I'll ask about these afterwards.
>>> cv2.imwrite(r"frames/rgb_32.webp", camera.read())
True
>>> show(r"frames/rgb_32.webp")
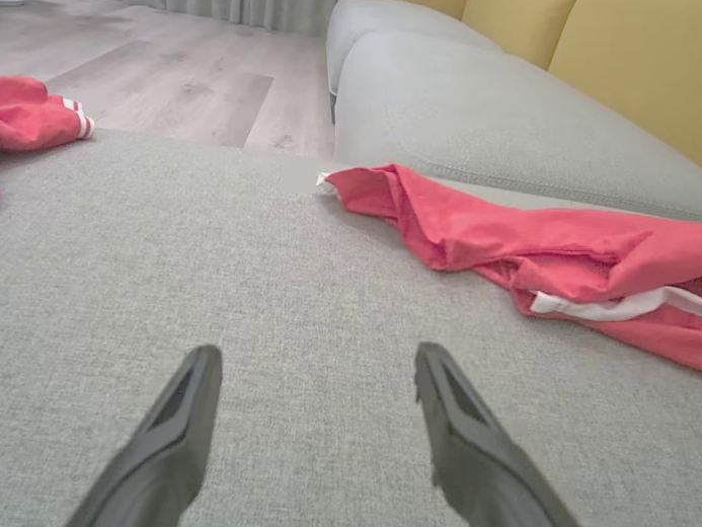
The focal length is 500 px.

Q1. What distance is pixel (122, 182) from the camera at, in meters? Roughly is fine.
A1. about 0.33 m

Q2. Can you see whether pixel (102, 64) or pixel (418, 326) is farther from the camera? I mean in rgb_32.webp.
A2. pixel (102, 64)

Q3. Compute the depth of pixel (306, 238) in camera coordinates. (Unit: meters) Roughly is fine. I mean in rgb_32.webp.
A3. about 0.30 m

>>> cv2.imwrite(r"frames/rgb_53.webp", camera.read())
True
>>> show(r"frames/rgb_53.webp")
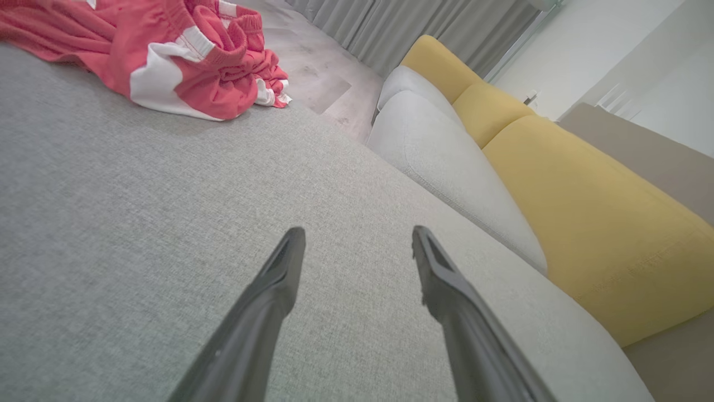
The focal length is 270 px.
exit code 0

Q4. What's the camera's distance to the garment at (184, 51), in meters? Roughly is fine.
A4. about 0.20 m

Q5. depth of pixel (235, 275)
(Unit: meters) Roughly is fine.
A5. about 0.17 m

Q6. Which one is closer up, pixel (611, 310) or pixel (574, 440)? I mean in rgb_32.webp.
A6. pixel (574, 440)

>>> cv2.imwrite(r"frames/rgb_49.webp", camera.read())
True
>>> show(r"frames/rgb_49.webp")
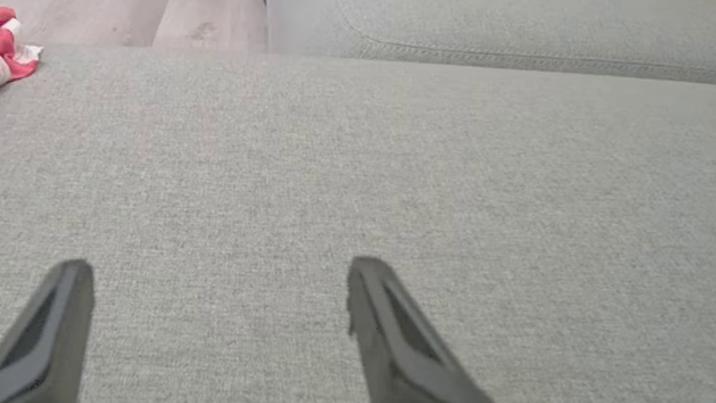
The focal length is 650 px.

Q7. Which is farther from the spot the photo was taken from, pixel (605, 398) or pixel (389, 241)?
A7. pixel (389, 241)

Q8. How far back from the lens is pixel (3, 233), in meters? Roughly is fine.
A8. about 0.24 m

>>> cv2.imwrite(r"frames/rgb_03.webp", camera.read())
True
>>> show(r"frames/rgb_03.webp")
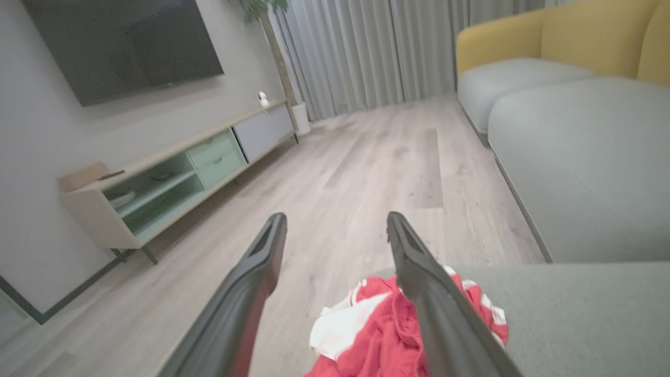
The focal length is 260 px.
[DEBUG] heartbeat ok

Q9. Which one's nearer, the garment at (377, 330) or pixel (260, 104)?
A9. the garment at (377, 330)

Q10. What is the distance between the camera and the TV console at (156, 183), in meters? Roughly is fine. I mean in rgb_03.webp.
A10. about 1.62 m

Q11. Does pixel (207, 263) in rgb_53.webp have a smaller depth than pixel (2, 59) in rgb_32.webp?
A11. yes

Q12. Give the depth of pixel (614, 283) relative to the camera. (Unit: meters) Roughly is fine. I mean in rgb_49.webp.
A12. about 0.28 m

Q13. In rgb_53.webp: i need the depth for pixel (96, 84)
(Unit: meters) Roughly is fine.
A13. about 0.20 m

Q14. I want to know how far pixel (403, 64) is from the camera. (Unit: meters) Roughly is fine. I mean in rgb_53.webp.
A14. about 2.62 m

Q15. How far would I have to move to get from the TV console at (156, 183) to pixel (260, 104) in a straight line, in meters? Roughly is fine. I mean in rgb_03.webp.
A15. about 1.57 m

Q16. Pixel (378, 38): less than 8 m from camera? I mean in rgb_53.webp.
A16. yes

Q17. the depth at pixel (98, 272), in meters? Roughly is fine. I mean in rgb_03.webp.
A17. about 1.44 m

